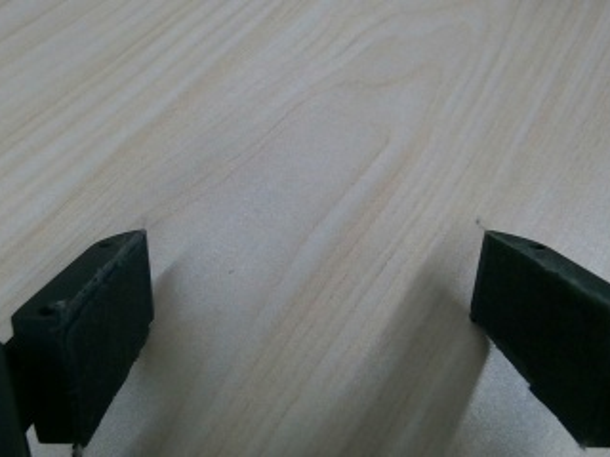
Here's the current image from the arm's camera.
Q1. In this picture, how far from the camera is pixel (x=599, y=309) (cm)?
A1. About 6.5 cm.

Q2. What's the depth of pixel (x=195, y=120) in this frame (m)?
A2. It's 0.122 m away.

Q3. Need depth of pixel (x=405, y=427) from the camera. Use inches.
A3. About 3.7 in from the camera.

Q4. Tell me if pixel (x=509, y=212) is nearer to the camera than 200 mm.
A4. yes

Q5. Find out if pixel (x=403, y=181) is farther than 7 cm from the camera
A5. yes

